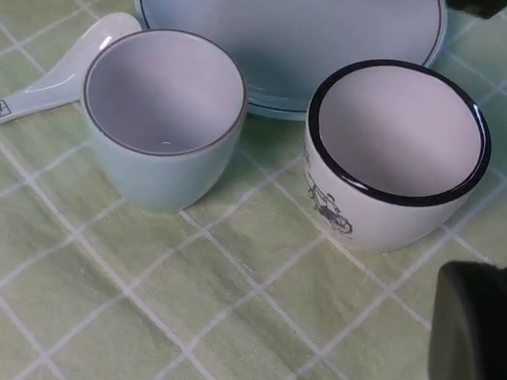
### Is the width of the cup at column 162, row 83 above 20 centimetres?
No.

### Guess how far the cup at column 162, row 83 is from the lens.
38.2 centimetres.

